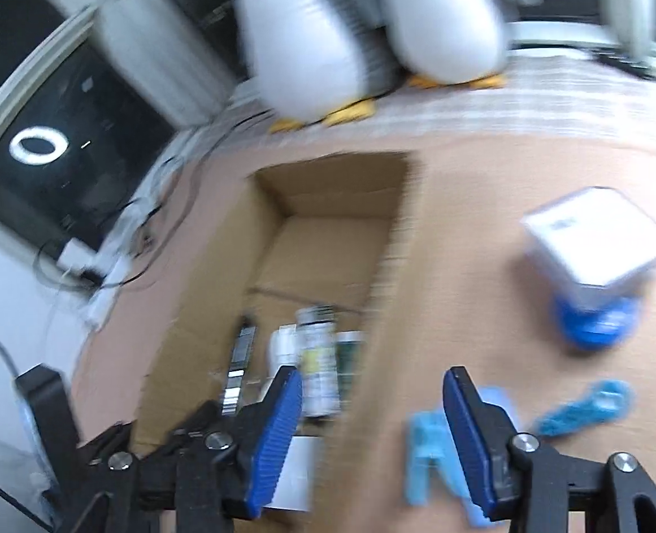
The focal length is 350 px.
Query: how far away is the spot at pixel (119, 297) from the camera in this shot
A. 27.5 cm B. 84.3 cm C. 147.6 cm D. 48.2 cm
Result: D
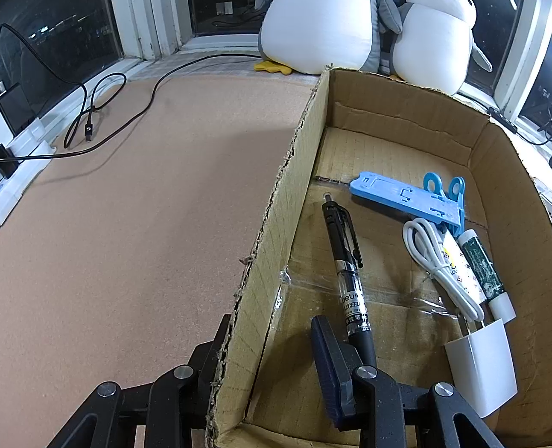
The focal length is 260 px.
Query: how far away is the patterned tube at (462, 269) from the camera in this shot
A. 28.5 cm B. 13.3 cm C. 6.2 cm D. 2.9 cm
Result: B
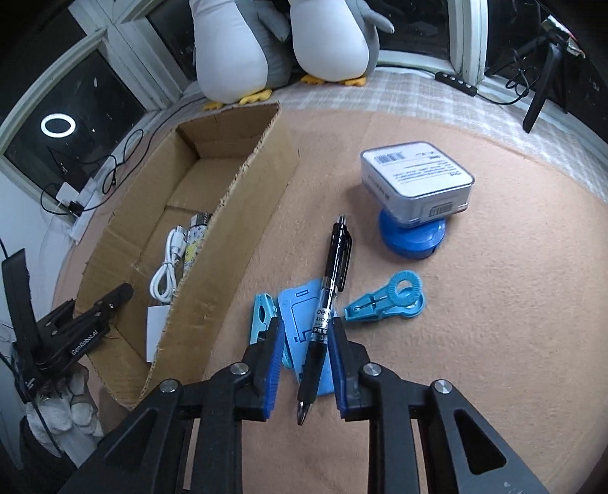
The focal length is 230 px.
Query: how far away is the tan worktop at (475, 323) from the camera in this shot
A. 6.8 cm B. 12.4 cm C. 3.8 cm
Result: B
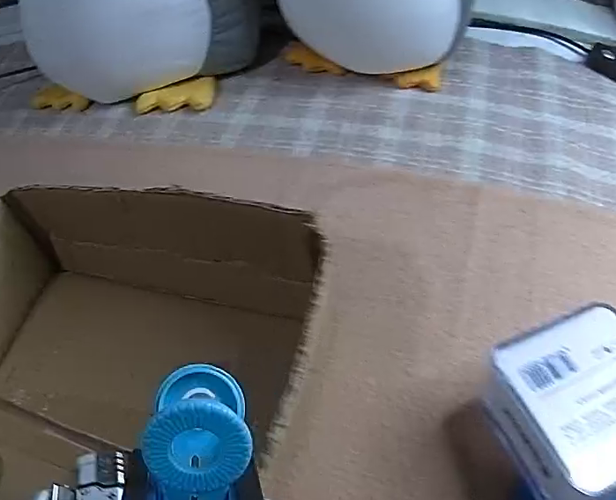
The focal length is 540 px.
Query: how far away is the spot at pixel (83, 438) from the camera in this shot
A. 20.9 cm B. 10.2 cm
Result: A
